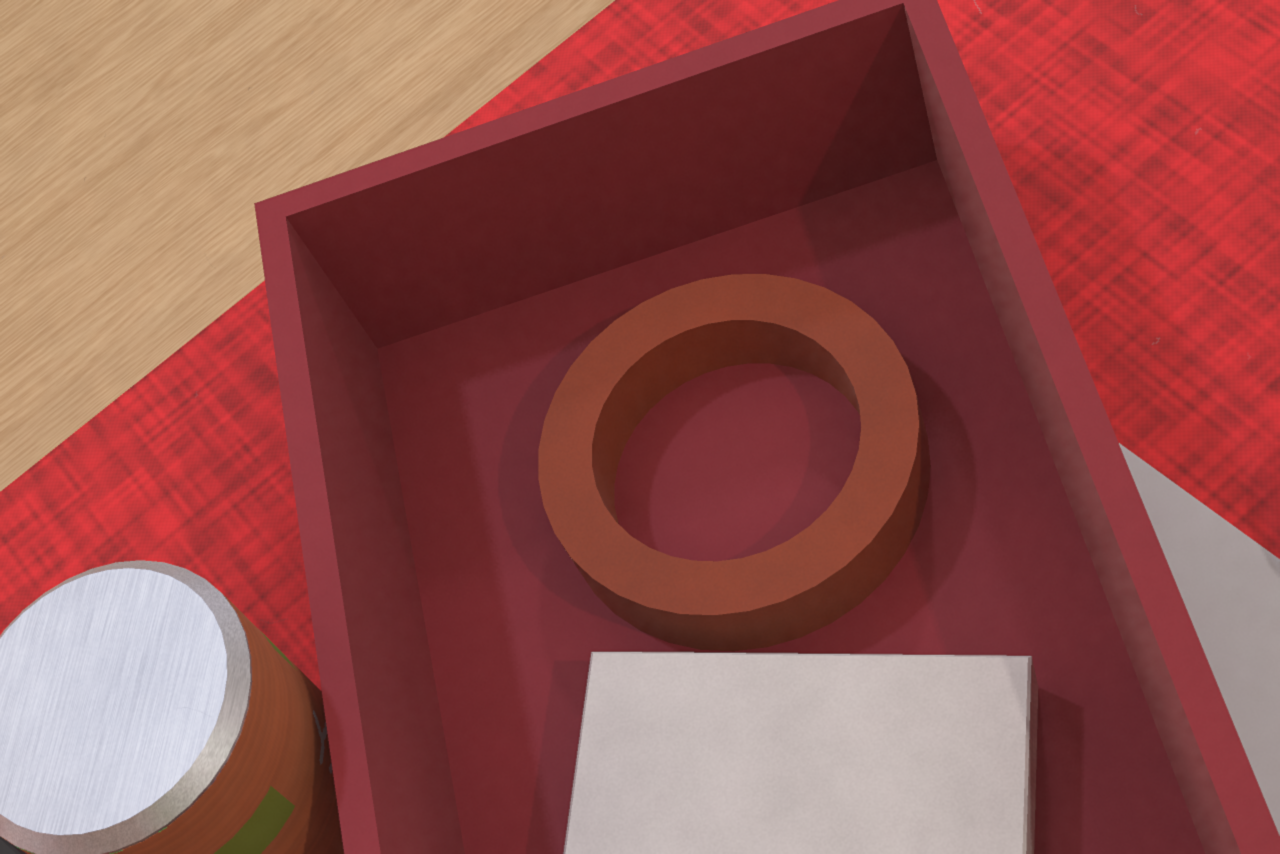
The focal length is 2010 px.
Give the depth of the point at (778,64) relative to the camera. Report lengths in inches. Return JSON.

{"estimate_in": 22.1}

Depth reading at the point at (280,637) in inches? Return JSON.

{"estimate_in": 23.3}

Between the point at (135,401) and the point at (150,709), which is further from where the shot was taken? Return JSON.

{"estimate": "point at (135,401)"}

What's the distance between the point at (739,302) and the point at (280,637) in inches? Return JSON.

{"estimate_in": 6.6}

The point at (778,64) from the point at (135,401), distance in inches? Return JSON.

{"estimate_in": 9.4}

What's the camera depth reading for the point at (739,302) in inches? Return JSON.

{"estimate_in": 22.7}

